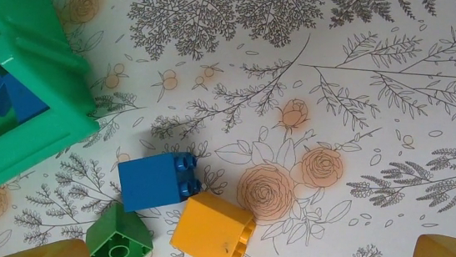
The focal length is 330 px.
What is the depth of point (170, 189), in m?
0.200
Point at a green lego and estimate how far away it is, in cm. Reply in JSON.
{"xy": [118, 238], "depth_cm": 21.7}
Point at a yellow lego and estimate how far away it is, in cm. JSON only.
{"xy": [213, 232], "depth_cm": 19.3}
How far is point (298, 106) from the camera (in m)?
0.220
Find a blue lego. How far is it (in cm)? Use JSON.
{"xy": [157, 180], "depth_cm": 20.1}
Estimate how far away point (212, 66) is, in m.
0.233
